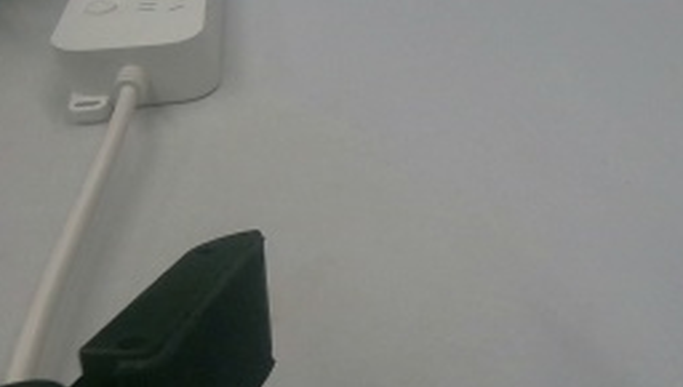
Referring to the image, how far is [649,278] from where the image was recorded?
0.636 feet

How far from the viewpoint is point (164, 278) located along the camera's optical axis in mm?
83

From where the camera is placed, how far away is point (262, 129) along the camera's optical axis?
0.902 ft

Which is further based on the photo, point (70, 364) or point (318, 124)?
point (318, 124)

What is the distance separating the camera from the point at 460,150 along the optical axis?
10.12 inches

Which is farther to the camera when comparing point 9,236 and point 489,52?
point 489,52

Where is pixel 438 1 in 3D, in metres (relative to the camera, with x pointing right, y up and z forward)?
(0.064, 0.124, 0.378)

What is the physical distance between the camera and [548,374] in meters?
0.17

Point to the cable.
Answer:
(73, 238)

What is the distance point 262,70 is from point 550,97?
0.493ft

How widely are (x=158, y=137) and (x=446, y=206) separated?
134mm

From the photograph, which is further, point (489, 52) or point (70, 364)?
point (489, 52)

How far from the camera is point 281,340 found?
0.609 feet

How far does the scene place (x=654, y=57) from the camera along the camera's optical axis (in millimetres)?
316

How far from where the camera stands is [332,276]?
20.5 cm

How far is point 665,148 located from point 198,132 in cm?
21.4

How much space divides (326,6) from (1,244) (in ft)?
0.76

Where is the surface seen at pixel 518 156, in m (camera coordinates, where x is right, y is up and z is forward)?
(0.079, 0.017, 0.252)
